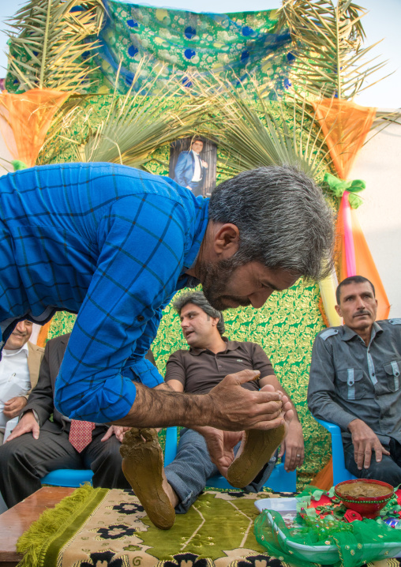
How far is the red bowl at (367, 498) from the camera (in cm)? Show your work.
Endpoints: (334, 492), (393, 492)
Physical size ≈ 22.1 cm
Size in pixels = 393 − 334 = 59 px
Focal length ≈ 450 px
Distance from the camera = focal length × physical size / size in pixels = 450 × 22.1 / 59 = 168.6 cm
